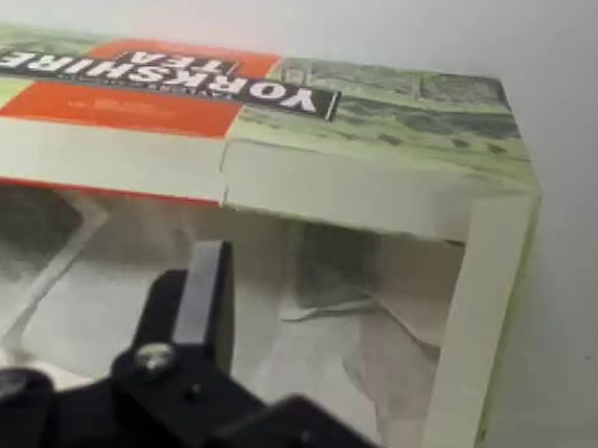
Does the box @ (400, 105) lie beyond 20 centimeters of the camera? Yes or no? Yes
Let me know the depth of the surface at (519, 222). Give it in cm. 23.7 centimeters
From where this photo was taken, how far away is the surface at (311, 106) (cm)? 28.4 centimeters
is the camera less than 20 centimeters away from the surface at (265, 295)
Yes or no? No
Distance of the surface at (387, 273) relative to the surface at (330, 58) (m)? 0.100 meters
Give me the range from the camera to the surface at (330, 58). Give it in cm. 35.5 centimeters
